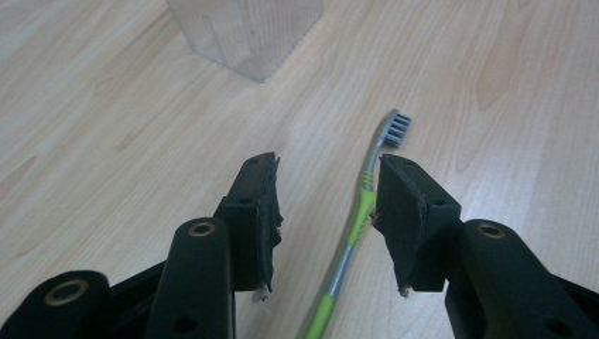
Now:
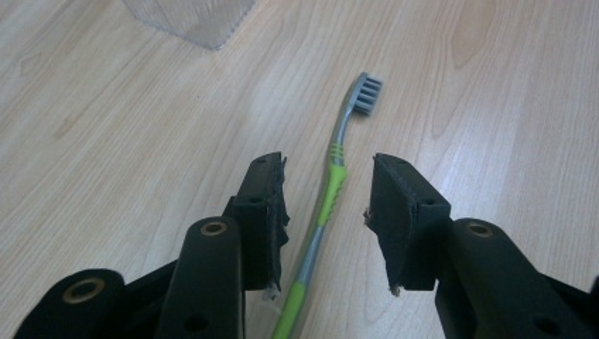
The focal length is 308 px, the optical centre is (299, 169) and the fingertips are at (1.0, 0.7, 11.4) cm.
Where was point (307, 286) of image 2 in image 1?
[335, 299]
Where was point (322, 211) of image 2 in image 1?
[352, 231]
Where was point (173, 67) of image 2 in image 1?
[223, 94]
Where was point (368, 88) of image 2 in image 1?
[398, 123]
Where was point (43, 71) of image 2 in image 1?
[112, 92]
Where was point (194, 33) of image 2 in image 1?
[244, 66]
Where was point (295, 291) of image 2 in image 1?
[324, 303]
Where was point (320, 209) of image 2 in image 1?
[350, 229]
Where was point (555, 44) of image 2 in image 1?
[576, 93]
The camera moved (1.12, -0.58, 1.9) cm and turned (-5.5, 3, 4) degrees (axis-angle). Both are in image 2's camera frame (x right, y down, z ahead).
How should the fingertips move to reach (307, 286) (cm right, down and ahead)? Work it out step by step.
Same point in image 1: (335, 299)
Lens distortion: small
Corrected for the turn = (335, 299) rotated by (5.5, -3, -4) degrees = (325, 263)
Parallax in y = 263 − 286 = -23 px
Pixels from centre = 263 − 169 = 94 px
Depth = (focal length × move down − pixels from centre × move ahead) ÷ parallax = (308 × (-0.58) − 94 × 1.9) ÷ (-23) = (-178.64 − 178.6) ÷ (-23) = -357.24 ÷ (-23) = 15.5 cm
Right of the camera = (x − centre x) × depth ÷ focal length = (307 − 299) × 15.5 ÷ 308 = 0.4 cm
Down from the camera = (y − centre y) × depth ÷ focal length = (286 − 169) × 15.5 ÷ 308 = 5.9 cm
From the fingertips = (right, down, depth) − fingertips = (0.4, 5.9, 15.5) − (1.0, 0.7, 11.4) = (-0.6, 5.2, 4.1) cm
Would closing now pinch that exact spot? no
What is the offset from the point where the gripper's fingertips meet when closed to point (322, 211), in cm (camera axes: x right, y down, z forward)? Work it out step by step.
Same point in image 1: (352, 231)
Lens distortion: small
Corrected for the turn = (352, 231) rotated by (5.5, -3, -4) degrees = (338, 197)
Parallax in x = 338 − 322 = 16 px
Pixels from centre = 338 − 299 = 39 px
Depth = (focal length × move right − pixels from centre × move ahead) ÷ parallax = (308 × 1.12 − 39 × 1.9) ÷ 16 = (344.96 − 74.1) ÷ 16 = 270.86 ÷ 16 = 16.9 cm
Right of the camera = (x − centre x) × depth ÷ focal length = (322 − 299) × 16.9 ÷ 308 = 1.3 cm
Down from the camera = (y − centre y) × depth ÷ focal length = (211 − 169) × 16.9 ÷ 308 = 2.3 cm
From the fingertips = (right, down, depth) − fingertips = (1.3, 2.3, 16.9) − (1.0, 0.7, 11.4) = (0.3, 1.6, 5.5) cm
Would closing now pinch that exact spot? no
